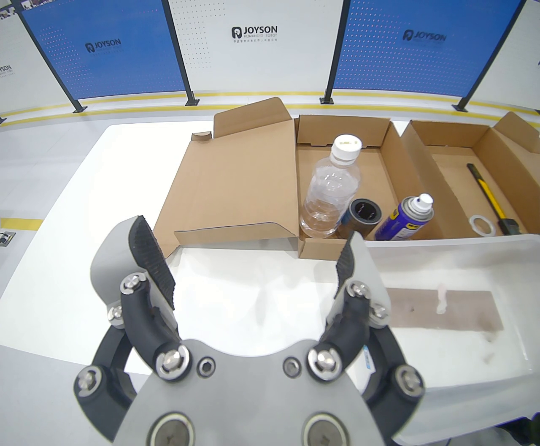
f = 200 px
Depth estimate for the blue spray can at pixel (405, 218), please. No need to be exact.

0.28 metres.

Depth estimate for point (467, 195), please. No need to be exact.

0.40 metres.

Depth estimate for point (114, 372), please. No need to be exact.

0.07 metres.

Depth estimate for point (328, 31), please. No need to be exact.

1.64 metres.

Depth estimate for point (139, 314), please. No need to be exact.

0.08 metres.

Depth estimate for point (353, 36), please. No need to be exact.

1.64 metres.

